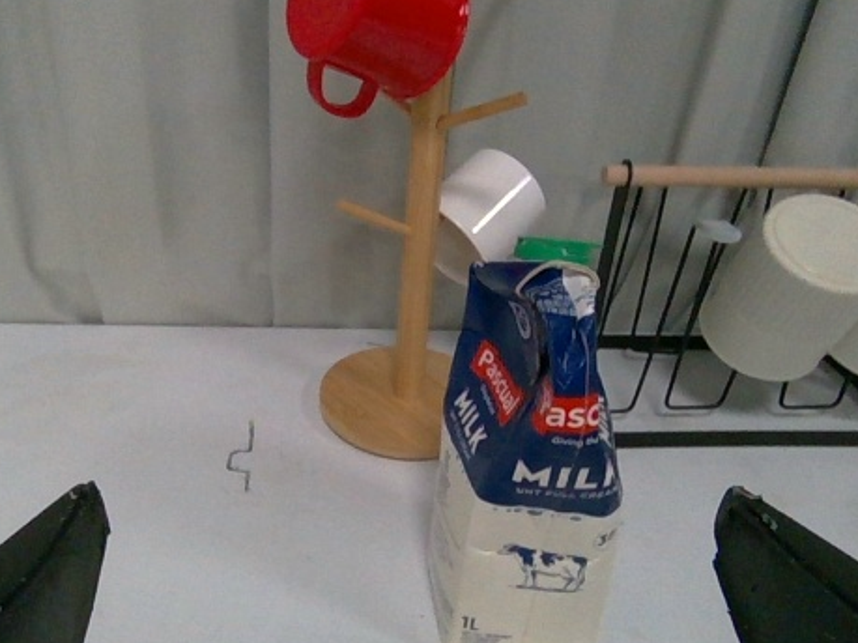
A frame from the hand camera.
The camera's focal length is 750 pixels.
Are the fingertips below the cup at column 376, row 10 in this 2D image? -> yes
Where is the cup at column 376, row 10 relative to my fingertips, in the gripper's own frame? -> right 0.6 in, up 1.1 in and forward 11.8 in
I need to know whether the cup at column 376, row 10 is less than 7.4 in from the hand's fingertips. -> no
